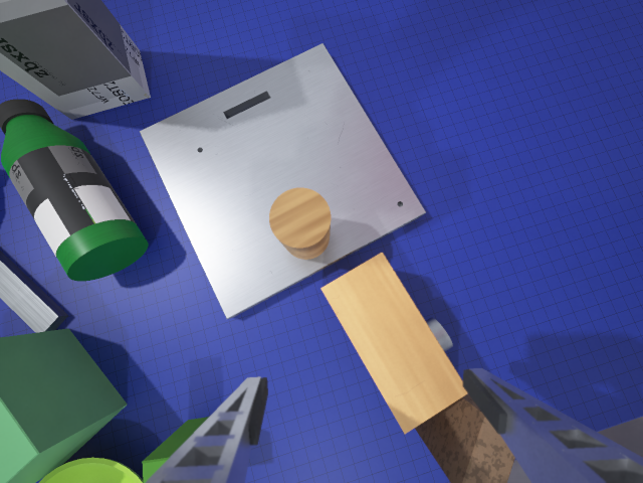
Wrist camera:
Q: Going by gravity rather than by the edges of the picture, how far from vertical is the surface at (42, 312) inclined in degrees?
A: 90
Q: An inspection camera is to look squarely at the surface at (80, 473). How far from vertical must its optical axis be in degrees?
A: 45
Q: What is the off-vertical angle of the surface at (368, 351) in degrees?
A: 90
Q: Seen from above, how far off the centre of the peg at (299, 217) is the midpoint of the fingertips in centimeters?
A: 8.0
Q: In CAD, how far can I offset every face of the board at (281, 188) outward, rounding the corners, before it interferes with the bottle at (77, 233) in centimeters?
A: 2.6
